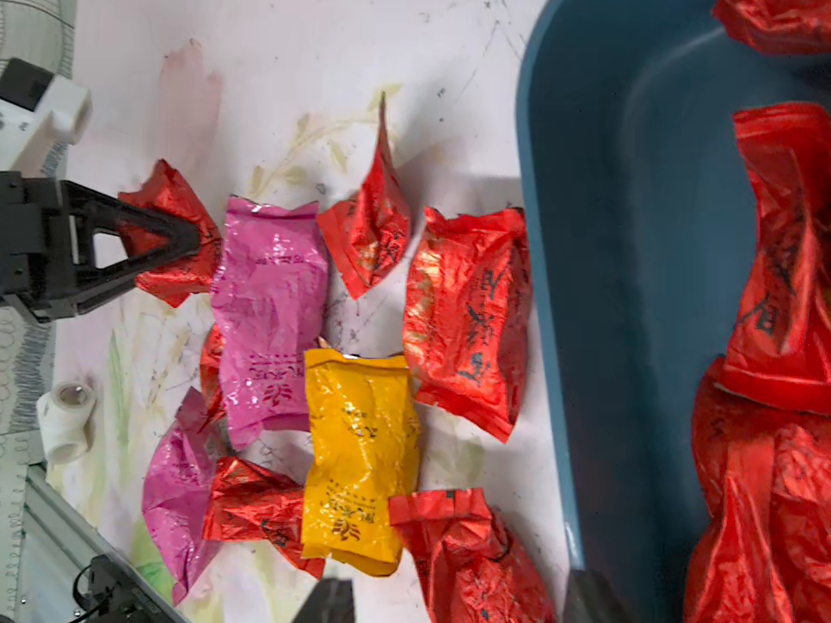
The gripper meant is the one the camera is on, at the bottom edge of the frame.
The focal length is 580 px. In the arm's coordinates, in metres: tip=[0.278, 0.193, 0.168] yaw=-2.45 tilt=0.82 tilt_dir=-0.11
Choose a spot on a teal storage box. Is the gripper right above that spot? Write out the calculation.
Teal storage box: pixel (582, 218)
Where the gripper would land: (687, 462)
Error right in the image ~ -0.030 m
Error up in the image ~ 0.082 m
Image right, in the arm's axes = (cos(yaw), sin(yaw)) = (cos(-2.45), sin(-2.45)) = (-0.770, -0.638)
Image up, in the arm's axes = (-sin(yaw), cos(yaw)) = (0.638, -0.770)
Move = error right * image right + error up * image up = -0.030 * (-0.770, -0.638) + 0.082 * (0.638, -0.770) = (0.075, -0.044) m
New position = tip + move = (0.278, 0.193) + (0.075, -0.044) = (0.353, 0.149) m
Distance to move = sqrt(0.075**2 + (-0.044)**2) = 0.087 m
Lined up (within 0.02 m)? 0.087 >= 0.02, so no
